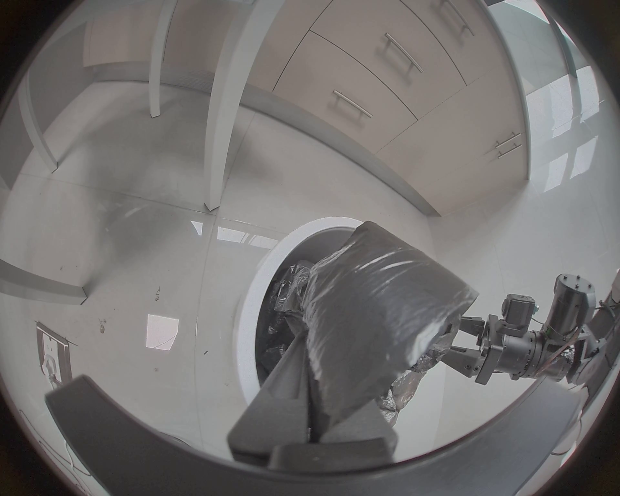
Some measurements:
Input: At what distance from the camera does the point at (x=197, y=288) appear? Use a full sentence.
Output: The range from the camera to the point at (x=197, y=288) is 0.27 metres.
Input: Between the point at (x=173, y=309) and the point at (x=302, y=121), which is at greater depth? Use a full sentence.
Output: Between the point at (x=173, y=309) and the point at (x=302, y=121), the greater distance from the camera belongs to the point at (x=302, y=121).
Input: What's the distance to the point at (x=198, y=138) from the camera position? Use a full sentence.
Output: The point at (x=198, y=138) sits 0.35 metres from the camera.
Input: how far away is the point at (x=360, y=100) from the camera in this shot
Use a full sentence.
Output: The range from the camera to the point at (x=360, y=100) is 0.40 metres.
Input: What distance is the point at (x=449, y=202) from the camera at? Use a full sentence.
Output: The z-distance from the camera to the point at (x=449, y=202) is 0.83 metres.
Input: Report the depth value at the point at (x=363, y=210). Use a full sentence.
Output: The depth of the point at (x=363, y=210) is 0.63 metres.
